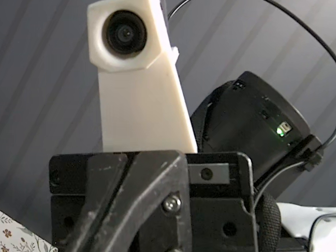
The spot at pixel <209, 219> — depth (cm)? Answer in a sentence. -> From the lens, the spot at pixel <209, 219> is about 17.9 centimeters away.
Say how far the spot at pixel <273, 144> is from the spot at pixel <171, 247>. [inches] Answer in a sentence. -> A straight line from the spot at pixel <273, 144> to the spot at pixel <171, 247> would be 4.7 inches long.
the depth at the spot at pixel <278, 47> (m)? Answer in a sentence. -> The spot at pixel <278, 47> appears at a camera distance of 0.610 meters.
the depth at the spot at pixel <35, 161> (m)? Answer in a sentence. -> Measured from the camera, the spot at pixel <35, 161> is 0.617 meters away.
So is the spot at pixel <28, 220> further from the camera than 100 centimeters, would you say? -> no
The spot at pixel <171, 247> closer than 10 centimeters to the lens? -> no
